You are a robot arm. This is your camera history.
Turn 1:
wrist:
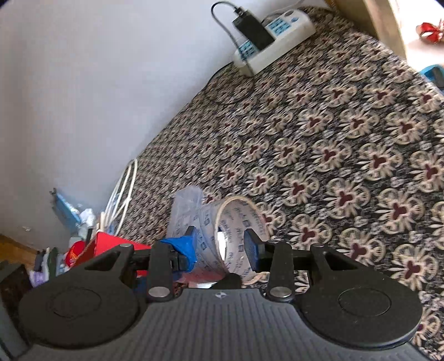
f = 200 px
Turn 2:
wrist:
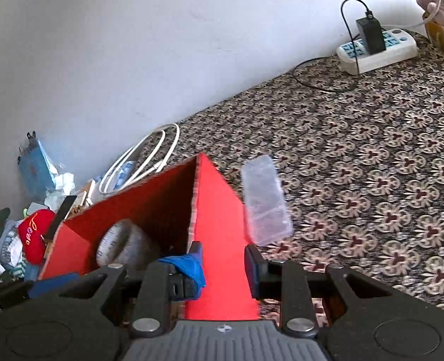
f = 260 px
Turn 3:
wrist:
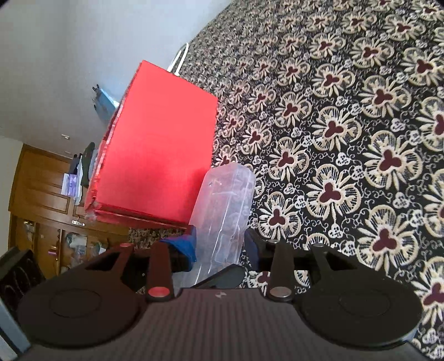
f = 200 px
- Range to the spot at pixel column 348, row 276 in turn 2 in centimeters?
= 7.4
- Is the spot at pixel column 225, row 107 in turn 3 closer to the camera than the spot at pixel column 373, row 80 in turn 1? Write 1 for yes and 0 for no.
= 0
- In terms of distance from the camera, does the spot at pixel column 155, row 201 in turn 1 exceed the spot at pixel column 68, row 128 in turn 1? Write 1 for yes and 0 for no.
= 0
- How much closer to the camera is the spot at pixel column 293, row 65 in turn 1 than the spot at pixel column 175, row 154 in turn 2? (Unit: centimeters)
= 30.7
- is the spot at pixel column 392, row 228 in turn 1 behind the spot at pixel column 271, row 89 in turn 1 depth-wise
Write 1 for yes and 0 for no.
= 0
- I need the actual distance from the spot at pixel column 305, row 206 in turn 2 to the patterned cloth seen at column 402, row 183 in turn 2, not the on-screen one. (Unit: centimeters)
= 12.7
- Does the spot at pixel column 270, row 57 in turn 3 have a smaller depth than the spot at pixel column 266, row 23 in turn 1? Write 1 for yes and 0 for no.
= 1
